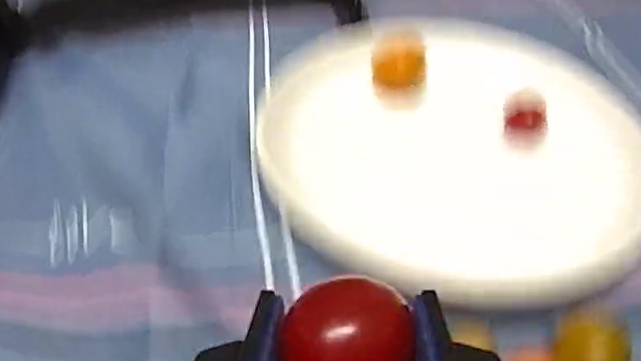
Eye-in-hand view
Prompt: Turning the picture 90 degrees anticlockwise into portrait, which half would hold the white plate located at (460, 245), the top or bottom?
Response: Top

Prompt: From the camera's view, which side of the orange-yellow fruit located at (400, 64) faces away from the little red fruit located at (523, 117), left or right, so a sideways reach there won't hit the little red fruit located at (523, 117)?
Response: Left

Prompt: If an ultrasonic sensor beside the lens pinged both, which echo would return first: the small red tomato located at (347, 344) or the orange-yellow fruit located at (400, 64)?
Response: The small red tomato

Prompt: If a level laser beam moves upward across the image from its bottom, which of the orange-yellow fruit located at (400, 64) or the small red tomato located at (347, 344) does it cross first?
Response: The small red tomato

Prompt: Turn the picture a quarter turn counterclockwise: would the little red fruit located at (523, 117) be above or below the orange-yellow fruit located at (400, 64)?
Response: Above

Prompt: After exchanging the positions of the small red tomato located at (347, 344) and the orange-yellow fruit located at (400, 64), would the camera see the orange-yellow fruit located at (400, 64) as the more distant of the two?
Response: No

